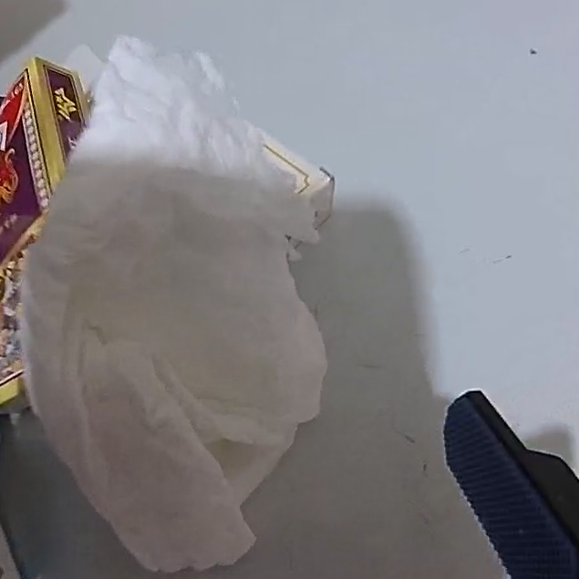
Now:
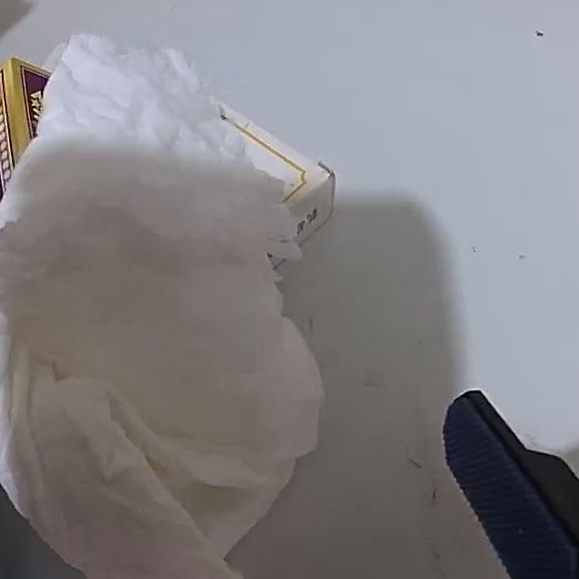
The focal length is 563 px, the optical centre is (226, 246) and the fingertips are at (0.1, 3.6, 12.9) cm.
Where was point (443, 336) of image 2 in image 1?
[425, 328]
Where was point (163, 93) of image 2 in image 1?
[197, 93]
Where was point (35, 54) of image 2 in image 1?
[58, 53]
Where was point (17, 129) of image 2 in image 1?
[45, 123]
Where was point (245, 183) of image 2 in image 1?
[267, 176]
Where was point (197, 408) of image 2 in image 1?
[219, 373]
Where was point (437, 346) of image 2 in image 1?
[423, 334]
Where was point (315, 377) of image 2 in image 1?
[320, 352]
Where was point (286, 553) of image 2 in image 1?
[289, 510]
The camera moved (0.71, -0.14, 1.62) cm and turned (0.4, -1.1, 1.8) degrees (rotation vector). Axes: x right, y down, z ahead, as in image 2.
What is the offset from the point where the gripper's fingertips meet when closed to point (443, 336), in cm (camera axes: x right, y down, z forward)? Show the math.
In image 1: (425, 328)
Lens distortion: too large to triangulate
Estimated depth ≈ 13.9 cm
Right of the camera ≈ 5.7 cm
Down from the camera ≈ 2.4 cm
Offset = (right, down, depth) - fingertips = (5.7, 2.4, 13.9) - (0.1, 3.6, 12.9) = (5.6, -1.2, 1.0) cm
If I closed now, would that point be between the fingertips? no
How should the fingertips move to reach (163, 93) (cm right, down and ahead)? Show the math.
In image 1: (197, 93)
Lens distortion: small
Without the rotation = (197, 93) rotated by (-0.4, 1.1, -1.8) degrees = (203, 98)
Disparity in x = 203 - 163 = 40 px
Pixels from centre = 203 - 226 = -23 px
Depth = (focal length · move right - pixels from centre · move ahead) / disparity = (563 · 0.71 - (-23) · 1.62) / 40 = (399.73 - (-37.26)) / 40 = 436.99 / 40 = 10.9 cm
Right of the camera = (x - centre x) · depth / focal length = (163 - 226) · 10.9 / 563 = -1.2 cm
Down from the camera = (y - centre y) · depth / focal length = (93 - 246) · 10.9 / 563 = -3.0 cm
Offset = (right, down, depth) - fingertips = (-1.2, -3.0, 10.9) - (0.1, 3.6, 12.9) = (-1.3, -6.6, -2.0) cm
If I closed now, would that point be between the fingertips? no
